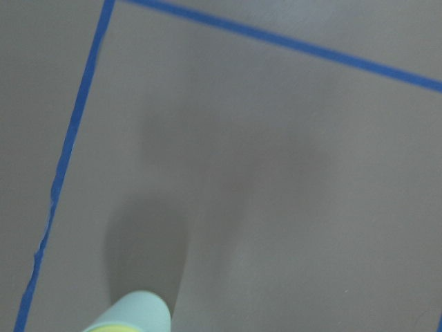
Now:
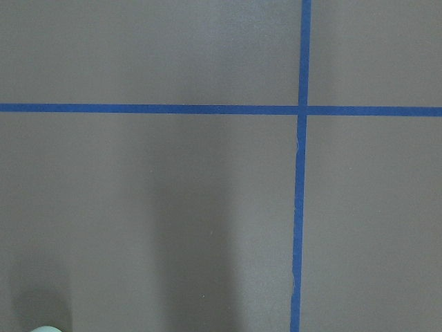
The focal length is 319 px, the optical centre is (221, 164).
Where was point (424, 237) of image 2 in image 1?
out of view
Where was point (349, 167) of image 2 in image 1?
out of view
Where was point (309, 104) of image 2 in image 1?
out of view
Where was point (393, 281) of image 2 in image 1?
out of view
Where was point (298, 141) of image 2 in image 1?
out of view
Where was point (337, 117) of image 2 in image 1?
out of view
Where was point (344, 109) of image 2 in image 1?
out of view
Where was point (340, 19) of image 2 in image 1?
out of view
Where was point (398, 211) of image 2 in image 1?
out of view
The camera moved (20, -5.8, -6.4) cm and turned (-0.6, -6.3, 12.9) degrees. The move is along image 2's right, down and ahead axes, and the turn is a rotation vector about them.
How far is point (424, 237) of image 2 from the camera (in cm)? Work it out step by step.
Same point in image 1: out of view, so can't triangulate
Estimated depth ≈ 35.1 cm
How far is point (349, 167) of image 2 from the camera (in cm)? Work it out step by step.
Same point in image 1: out of view, so can't triangulate
Estimated depth ≈ 35.4 cm
